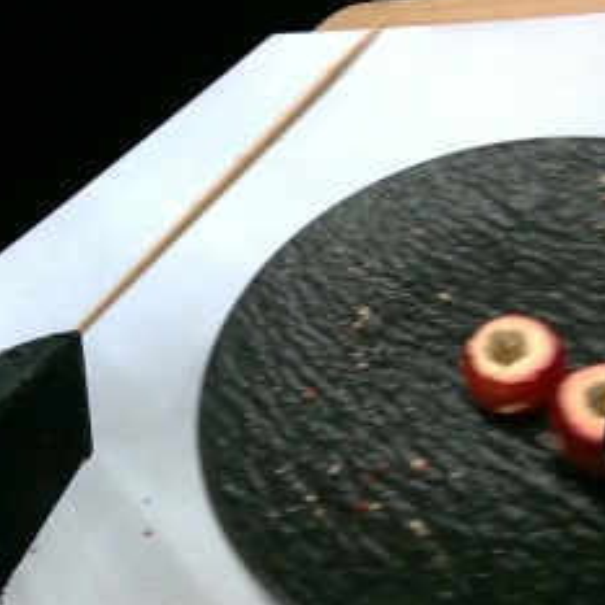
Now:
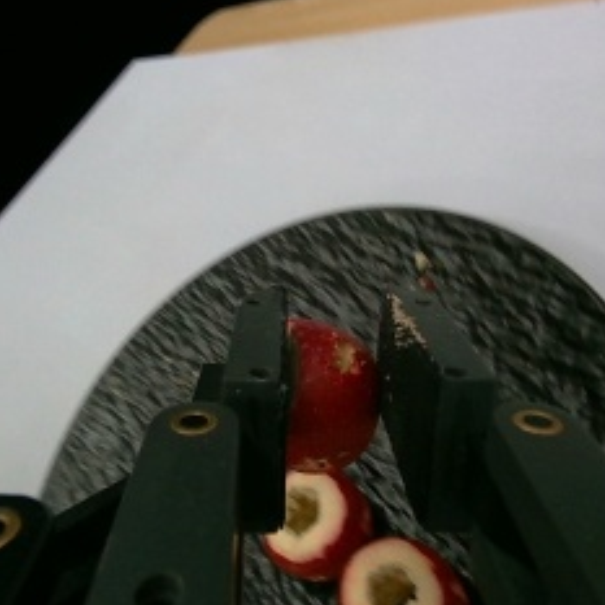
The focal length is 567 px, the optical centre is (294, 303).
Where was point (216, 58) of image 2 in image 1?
[359, 35]
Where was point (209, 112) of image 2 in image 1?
[353, 77]
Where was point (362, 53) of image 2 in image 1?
[517, 36]
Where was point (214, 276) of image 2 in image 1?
[388, 186]
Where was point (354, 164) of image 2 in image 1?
[514, 120]
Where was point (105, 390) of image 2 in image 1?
[275, 270]
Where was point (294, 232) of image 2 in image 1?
[473, 155]
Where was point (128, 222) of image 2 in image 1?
[270, 158]
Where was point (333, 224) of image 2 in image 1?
[514, 150]
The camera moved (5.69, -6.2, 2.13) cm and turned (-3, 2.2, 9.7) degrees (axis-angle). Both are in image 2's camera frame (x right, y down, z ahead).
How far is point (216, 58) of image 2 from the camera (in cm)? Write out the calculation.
Match in image 1: (359, 35)
Lens distortion: small
Corrected for the turn = (359, 35) rotated by (3, -2.2, -9.7) degrees = (289, -7)
Disparity in x = 289 - 216 = 73 px
Pixels from centre = 289 - 294 = -5 px
Depth = (focal length * move right - pixels from centre * move ahead) / disparity = (567 * 5.69 - (-5) * 2.13) / 73 = (3226.23 - (-10.65)) / 73 = 3236.88 / 73 = 44.3 cm
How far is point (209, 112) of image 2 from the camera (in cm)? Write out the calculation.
Match in image 1: (353, 77)
Lens distortion: small
Corrected for the turn = (353, 77) rotated by (3, -2.2, -9.7) degrees = (290, 37)
Disparity in x = 290 - 209 = 81 px
Pixels from centre = 290 - 294 = -4 px
Depth = (focal length * move right - pixels from centre * move ahead) / disparity = (567 * 5.69 - (-4) * 2.13) / 81 = (3226.23 - (-8.52)) / 81 = 3234.75 / 81 = 39.9 cm
